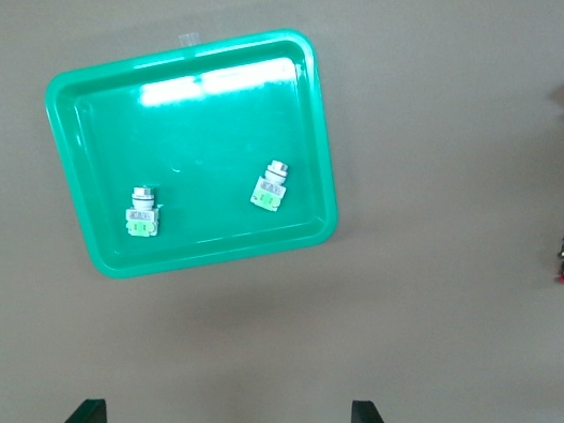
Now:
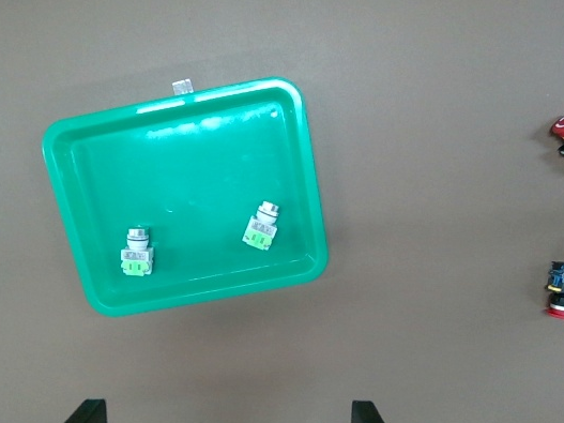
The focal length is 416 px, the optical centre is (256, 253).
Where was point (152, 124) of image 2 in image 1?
[159, 79]
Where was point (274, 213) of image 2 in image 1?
[283, 173]
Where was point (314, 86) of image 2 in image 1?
[326, 40]
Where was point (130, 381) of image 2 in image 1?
[134, 346]
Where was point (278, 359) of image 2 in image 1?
[285, 325]
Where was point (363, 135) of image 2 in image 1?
[376, 93]
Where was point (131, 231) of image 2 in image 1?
[136, 190]
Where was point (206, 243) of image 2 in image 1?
[212, 204]
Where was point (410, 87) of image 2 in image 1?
[426, 42]
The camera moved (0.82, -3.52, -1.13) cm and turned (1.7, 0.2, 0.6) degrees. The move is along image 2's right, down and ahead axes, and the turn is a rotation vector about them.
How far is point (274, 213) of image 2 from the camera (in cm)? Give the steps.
Match in image 1: (283, 173)
Lens distortion: small
With the camera's turn undone = (283, 173) rotated by (-1.7, -0.2, -0.6) degrees = (281, 185)
Parallax in y = 185 − 213 = -28 px
Pixels from centre = 185 − 253 = -68 px
Depth = (focal length × move down − pixels from centre × move ahead) ÷ parallax = (416 × (-3.52) − (-68) × (-1.13)) ÷ (-28) = (-1464.32 − 76.84) ÷ (-28) = -1541.16 ÷ (-28) = 55.0 cm
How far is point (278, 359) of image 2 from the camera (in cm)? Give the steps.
Match in image 1: (285, 325)
Lens distortion: small
With the camera's turn undone = (285, 325) rotated by (-1.7, -0.2, -0.6) degrees = (285, 337)
Parallax in y = 337 − 359 = -22 px
Pixels from centre = 337 − 253 = 84 px
Depth = (focal length × move down − pixels from centre × move ahead) ÷ parallax = (416 × (-3.52) − 84 × (-1.13)) ÷ (-22) = (-1464.32 − (-94.92)) ÷ (-22) = -1369.4 ÷ (-22) = 62.2 cm
